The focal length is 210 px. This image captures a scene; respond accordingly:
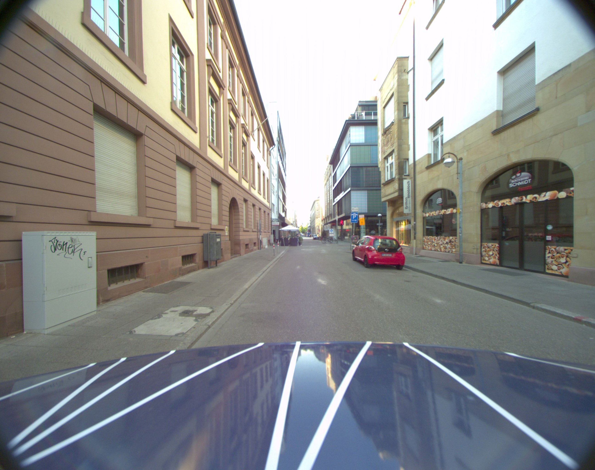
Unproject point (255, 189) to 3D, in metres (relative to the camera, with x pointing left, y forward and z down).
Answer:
(3.86, 18.70, -4.27)

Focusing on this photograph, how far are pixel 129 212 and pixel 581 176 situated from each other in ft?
37.9

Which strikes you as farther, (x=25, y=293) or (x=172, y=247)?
(x=172, y=247)

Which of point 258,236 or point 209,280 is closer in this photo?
point 209,280

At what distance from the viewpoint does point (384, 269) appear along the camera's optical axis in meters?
9.77

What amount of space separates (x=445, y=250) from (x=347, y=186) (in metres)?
22.1

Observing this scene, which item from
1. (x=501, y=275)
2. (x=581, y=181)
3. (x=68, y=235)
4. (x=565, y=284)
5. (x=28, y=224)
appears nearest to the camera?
(x=28, y=224)

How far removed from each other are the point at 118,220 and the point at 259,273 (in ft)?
16.2

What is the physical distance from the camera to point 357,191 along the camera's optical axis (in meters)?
29.1

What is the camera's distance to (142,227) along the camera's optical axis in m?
5.34

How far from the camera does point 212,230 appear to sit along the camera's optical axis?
956cm

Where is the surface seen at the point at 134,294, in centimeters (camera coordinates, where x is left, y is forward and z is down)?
(399, 509, 140)

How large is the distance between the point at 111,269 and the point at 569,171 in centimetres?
1152

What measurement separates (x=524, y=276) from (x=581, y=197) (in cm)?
274

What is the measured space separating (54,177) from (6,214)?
0.90 metres

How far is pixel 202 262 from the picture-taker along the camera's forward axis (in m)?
8.53

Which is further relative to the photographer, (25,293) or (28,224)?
(28,224)

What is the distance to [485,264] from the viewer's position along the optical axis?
27.6 ft

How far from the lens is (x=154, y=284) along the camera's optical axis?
5.76 meters

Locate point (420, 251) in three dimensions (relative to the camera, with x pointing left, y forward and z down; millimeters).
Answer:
(-7407, 12681, 872)

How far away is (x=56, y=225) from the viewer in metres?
3.51

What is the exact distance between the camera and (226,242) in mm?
11388

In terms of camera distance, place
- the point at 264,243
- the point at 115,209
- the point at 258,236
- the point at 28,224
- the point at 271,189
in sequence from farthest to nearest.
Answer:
the point at 271,189 > the point at 264,243 > the point at 258,236 > the point at 115,209 > the point at 28,224
